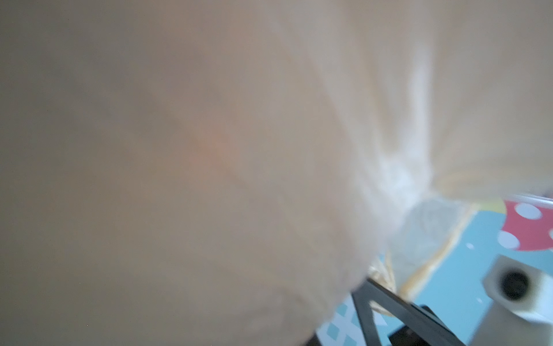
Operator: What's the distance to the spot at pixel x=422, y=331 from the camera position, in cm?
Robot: 13 cm
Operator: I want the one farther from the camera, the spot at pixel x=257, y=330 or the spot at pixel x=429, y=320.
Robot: the spot at pixel x=429, y=320
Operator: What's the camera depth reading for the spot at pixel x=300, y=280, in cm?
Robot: 13 cm
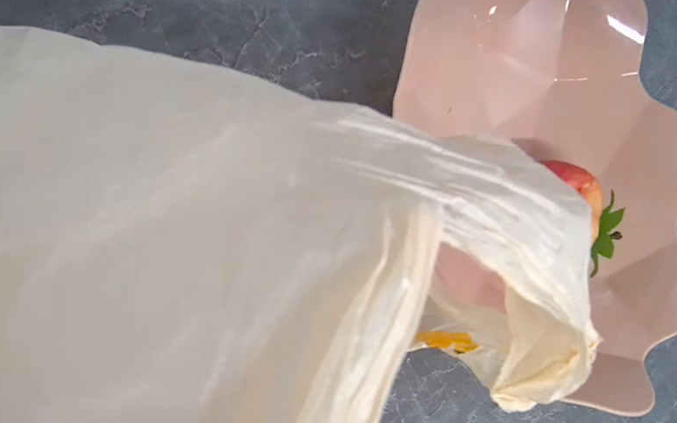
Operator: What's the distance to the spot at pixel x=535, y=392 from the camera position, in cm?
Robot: 20 cm
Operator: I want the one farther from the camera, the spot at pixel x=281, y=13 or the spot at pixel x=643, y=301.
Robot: the spot at pixel x=643, y=301
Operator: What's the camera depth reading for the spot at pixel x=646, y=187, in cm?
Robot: 45 cm
